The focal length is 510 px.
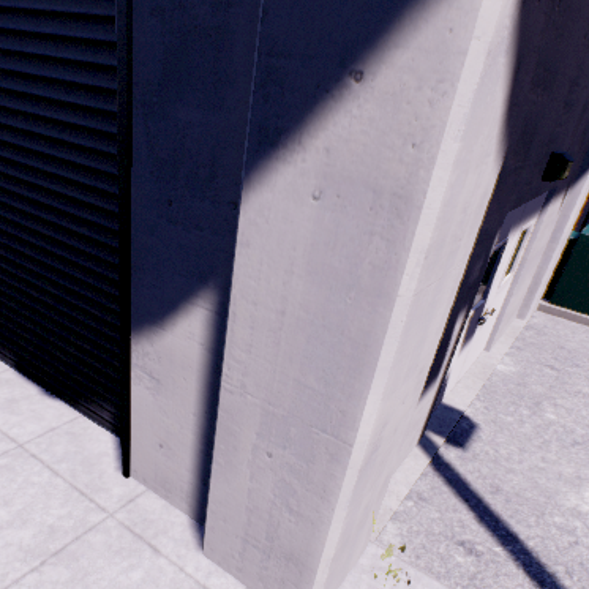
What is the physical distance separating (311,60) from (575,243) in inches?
370

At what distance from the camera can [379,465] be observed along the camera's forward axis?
312cm

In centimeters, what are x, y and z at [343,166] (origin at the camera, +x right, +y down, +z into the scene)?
(20, -53, 232)

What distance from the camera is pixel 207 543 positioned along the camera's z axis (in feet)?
11.5

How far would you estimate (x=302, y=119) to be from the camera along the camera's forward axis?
7.78 ft

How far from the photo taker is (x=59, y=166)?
4.11m

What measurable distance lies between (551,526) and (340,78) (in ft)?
15.1

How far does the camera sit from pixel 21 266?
4.79 metres

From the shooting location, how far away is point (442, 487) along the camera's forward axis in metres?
5.04

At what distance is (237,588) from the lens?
3349 millimetres

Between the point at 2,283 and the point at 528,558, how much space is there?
18.7 ft

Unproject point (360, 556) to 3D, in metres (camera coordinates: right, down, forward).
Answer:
(0.53, 2.11, 3.83)

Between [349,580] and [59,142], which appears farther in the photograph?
[59,142]

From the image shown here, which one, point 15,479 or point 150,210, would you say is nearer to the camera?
point 150,210

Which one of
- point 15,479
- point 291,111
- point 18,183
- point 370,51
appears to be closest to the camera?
point 370,51

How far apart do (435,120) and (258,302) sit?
1.18 m

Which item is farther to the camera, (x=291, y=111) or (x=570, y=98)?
(x=570, y=98)

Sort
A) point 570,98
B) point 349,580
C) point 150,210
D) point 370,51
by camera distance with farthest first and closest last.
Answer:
point 570,98
point 349,580
point 150,210
point 370,51

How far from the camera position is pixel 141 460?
4.05 m

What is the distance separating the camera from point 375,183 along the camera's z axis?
7.42 ft

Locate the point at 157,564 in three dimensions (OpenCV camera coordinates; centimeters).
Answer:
(-102, 200, 340)

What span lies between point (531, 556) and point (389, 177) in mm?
3911

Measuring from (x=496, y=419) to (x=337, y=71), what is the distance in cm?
544
